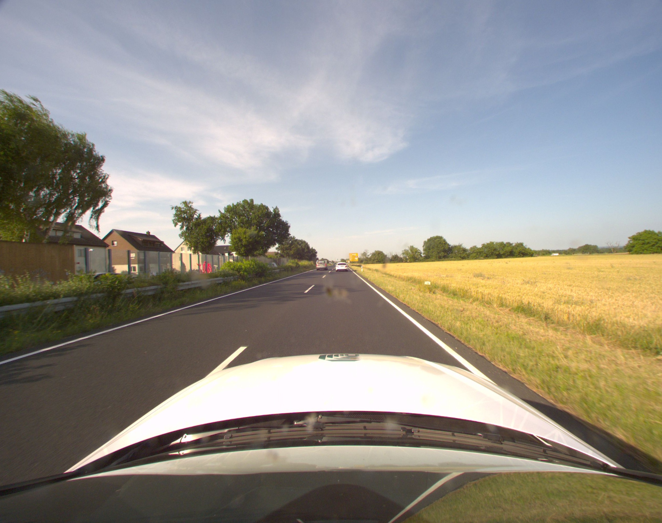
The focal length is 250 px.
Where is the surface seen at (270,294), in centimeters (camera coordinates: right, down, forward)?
(-325, 166, 1226)

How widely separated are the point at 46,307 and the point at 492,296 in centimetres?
1630

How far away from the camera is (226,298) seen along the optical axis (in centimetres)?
1072

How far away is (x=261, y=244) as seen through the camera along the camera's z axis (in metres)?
66.7

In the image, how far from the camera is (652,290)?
11.5 metres

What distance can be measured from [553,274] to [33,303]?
3095cm

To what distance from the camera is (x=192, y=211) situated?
1791 inches

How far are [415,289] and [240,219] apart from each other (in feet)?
202

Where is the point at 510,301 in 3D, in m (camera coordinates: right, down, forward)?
(7.65, 1.80, 10.86)

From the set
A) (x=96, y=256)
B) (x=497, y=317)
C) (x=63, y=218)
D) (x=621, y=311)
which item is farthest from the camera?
(x=96, y=256)

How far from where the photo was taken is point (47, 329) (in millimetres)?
5585

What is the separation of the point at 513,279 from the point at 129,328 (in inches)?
923

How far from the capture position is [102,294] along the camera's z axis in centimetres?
721

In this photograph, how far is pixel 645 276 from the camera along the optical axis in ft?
61.2

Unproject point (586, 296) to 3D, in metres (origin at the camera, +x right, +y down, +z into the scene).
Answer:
(10.72, 1.52, 10.58)

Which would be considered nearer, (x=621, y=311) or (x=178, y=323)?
(x=178, y=323)

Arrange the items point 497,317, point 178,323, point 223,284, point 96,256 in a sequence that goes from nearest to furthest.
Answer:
point 178,323
point 497,317
point 223,284
point 96,256

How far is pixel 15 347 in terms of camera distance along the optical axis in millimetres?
4546

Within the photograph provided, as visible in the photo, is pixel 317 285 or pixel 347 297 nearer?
pixel 347 297

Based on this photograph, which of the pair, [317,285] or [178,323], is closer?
[178,323]

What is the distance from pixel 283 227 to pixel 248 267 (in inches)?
2236

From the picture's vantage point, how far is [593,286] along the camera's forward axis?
46.5 ft

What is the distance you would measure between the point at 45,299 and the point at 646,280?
2894 cm
